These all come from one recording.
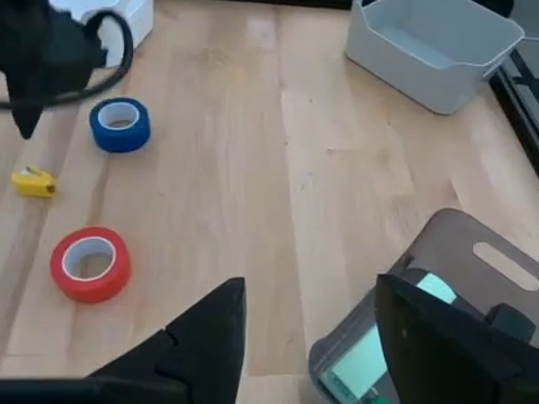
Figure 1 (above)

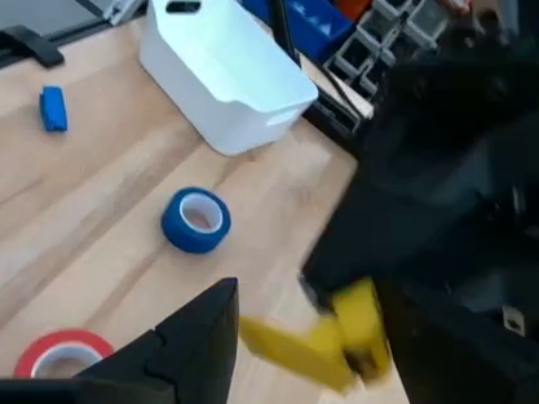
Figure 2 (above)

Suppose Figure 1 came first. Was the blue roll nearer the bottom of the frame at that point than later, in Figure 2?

no

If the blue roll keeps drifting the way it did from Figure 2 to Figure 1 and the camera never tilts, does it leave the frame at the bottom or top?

top

